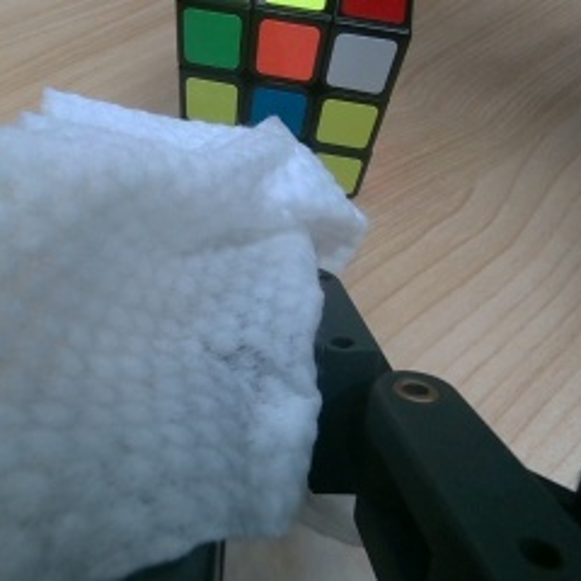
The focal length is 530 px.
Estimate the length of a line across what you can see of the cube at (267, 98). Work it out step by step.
Real size ≈ 5.5 cm
Edge pixels: (182, 98), (388, 98)
Size in the image = 388 - 182 = 206 px
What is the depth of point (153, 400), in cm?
6.7
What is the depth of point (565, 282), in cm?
15.1
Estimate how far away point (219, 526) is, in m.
0.062
